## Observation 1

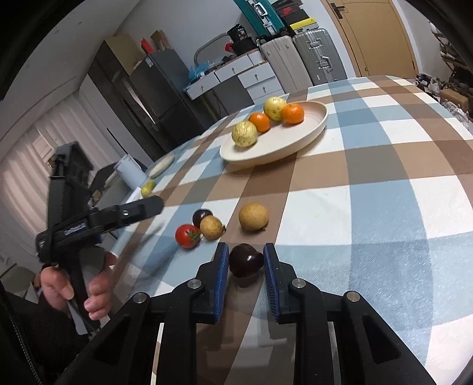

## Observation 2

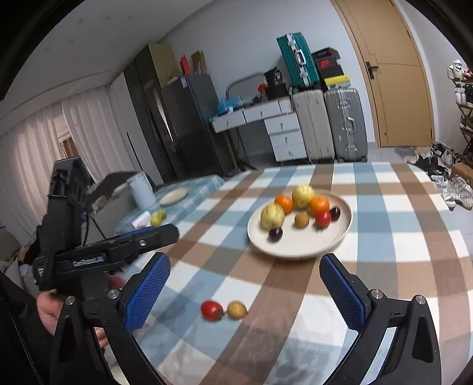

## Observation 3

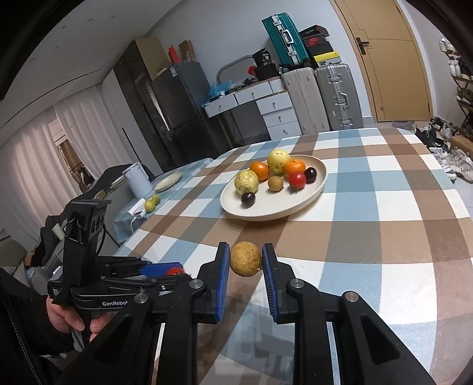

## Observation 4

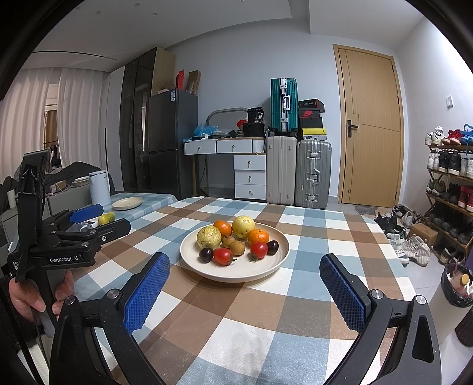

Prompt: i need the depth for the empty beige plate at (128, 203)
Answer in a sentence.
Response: The empty beige plate at (128, 203) lies at roughly 891 mm from the camera.

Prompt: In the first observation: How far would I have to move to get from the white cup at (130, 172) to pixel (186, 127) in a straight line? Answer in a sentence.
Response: Taking depth into account, the white cup at (130, 172) and pixel (186, 127) are 1422 mm apart.

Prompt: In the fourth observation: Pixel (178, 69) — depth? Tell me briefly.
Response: The camera's distance to pixel (178, 69) comes out to 2323 mm.

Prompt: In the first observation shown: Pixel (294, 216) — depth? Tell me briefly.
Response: Pixel (294, 216) has a depth from the camera of 171 mm.

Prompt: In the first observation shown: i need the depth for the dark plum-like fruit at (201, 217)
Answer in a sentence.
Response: Relative to the camera, the dark plum-like fruit at (201, 217) sits at a depth of 215 mm.

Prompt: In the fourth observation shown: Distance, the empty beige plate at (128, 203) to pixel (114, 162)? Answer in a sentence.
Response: The estimated distance from pixel (114, 162) to the empty beige plate at (128, 203) is 2471 mm.

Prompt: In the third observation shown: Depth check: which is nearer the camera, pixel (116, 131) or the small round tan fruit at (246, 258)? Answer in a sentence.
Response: Weighing pixel (116, 131) against the small round tan fruit at (246, 258) for camera distance, the nearer is the small round tan fruit at (246, 258).

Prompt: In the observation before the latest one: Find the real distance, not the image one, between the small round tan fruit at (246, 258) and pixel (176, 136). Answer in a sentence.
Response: A string stretched from the small round tan fruit at (246, 258) to pixel (176, 136) would measure 2723 mm.

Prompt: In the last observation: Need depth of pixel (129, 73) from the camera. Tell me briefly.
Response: The camera is separated from pixel (129, 73) by 2031 mm.

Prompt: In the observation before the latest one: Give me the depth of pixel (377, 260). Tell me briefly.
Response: The camera sees pixel (377, 260) at a depth of 150 mm.

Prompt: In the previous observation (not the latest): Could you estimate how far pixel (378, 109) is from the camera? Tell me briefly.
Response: The camera's distance to pixel (378, 109) comes out to 1605 mm.

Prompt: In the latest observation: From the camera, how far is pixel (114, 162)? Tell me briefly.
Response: The camera sees pixel (114, 162) at a depth of 2569 mm.

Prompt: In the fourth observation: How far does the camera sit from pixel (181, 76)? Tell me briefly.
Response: Pixel (181, 76) is at a depth of 2104 mm.

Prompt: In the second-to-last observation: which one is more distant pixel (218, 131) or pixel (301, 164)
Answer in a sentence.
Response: Comparing pixel (218, 131) with pixel (301, 164), the object at greater depth is pixel (218, 131).

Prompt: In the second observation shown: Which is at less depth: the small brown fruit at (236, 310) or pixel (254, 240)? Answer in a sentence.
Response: Between the small brown fruit at (236, 310) and pixel (254, 240), the one more in the foreground is the small brown fruit at (236, 310).

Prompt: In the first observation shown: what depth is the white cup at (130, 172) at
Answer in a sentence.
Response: The estimated depth of the white cup at (130, 172) from the camera is 1030 mm.

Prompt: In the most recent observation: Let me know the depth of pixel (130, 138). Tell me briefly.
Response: The camera's distance to pixel (130, 138) comes out to 2353 mm.

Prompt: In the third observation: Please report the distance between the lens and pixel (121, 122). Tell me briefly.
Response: In camera coordinates, pixel (121, 122) has a depth of 2620 mm.

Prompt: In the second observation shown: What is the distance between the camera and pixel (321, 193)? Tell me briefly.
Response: The camera's distance to pixel (321, 193) comes out to 378 mm.

